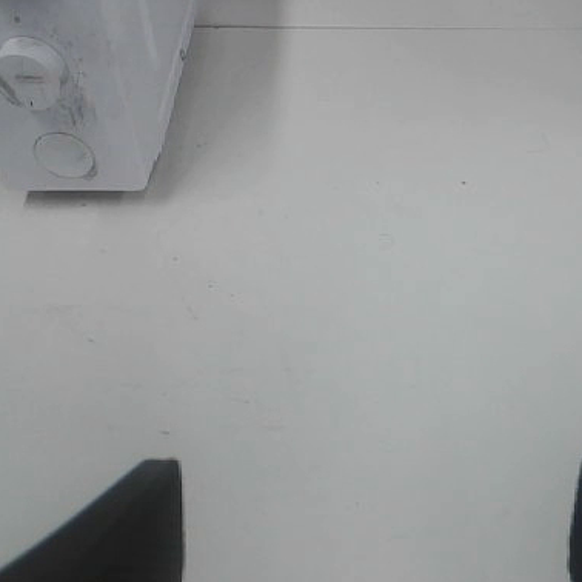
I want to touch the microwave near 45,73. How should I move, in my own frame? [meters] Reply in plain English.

Shift 0.176m left, 0.043m up and 0.349m forward.

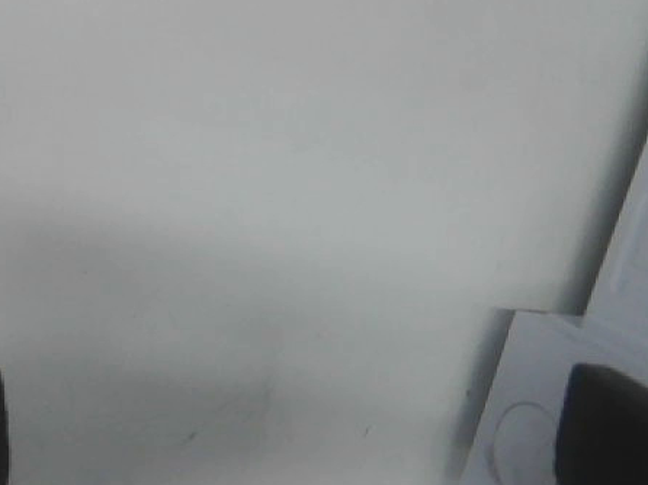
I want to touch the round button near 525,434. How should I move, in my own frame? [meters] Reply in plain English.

Shift 0.095m right, 0.100m down and 0.130m forward.

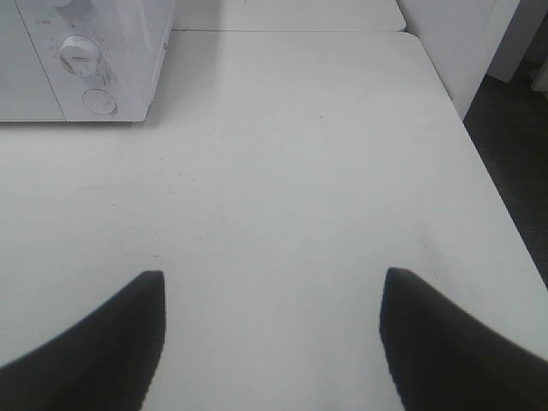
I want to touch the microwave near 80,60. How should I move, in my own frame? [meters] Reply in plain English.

Shift 0.185m left, 0.038m up and 0.351m forward.

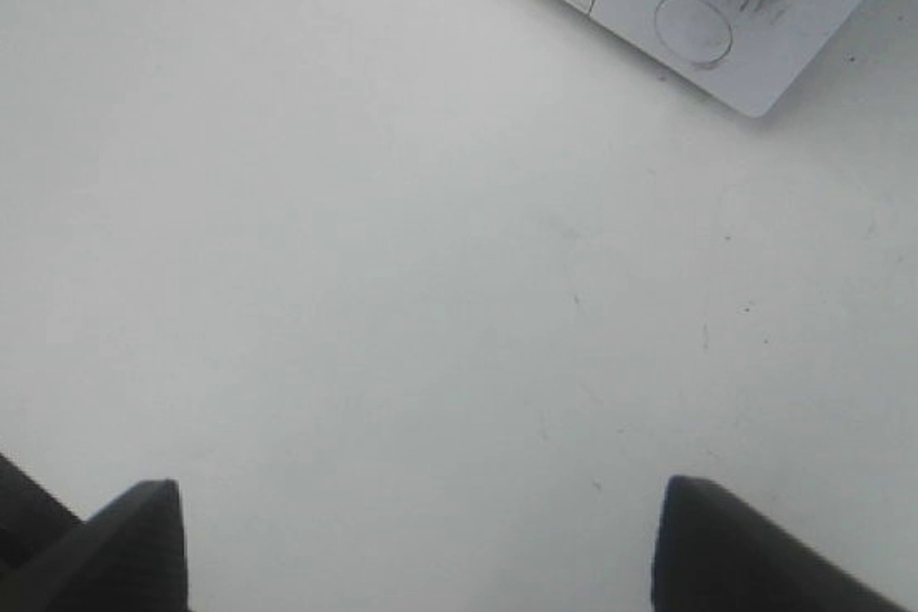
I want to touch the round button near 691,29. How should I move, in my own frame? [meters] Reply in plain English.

Shift 0.123m right, 0.063m up and 0.277m forward.

